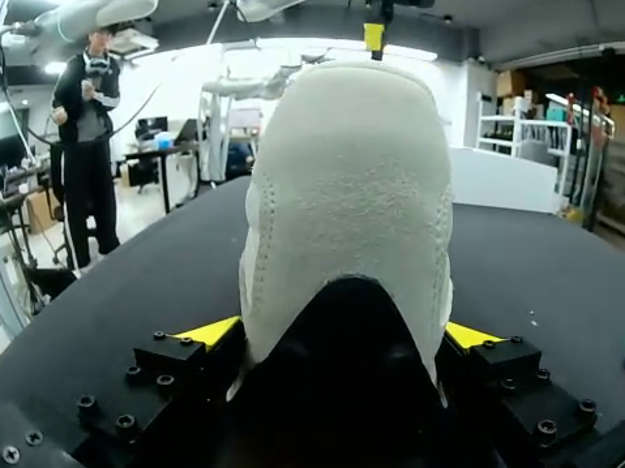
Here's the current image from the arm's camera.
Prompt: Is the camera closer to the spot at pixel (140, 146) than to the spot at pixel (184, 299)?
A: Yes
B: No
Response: B

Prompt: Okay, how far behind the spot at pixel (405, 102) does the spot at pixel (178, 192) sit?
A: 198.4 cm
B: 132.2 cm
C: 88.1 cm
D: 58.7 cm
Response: A

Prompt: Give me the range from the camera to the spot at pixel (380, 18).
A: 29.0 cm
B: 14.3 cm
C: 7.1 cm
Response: A

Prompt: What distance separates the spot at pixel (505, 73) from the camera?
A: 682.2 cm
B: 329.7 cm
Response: B

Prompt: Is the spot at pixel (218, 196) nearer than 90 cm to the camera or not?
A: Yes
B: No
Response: A

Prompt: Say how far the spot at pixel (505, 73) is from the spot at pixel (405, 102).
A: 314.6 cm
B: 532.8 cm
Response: B

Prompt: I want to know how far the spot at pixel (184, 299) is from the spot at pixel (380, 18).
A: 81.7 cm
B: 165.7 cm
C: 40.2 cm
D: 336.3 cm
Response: C

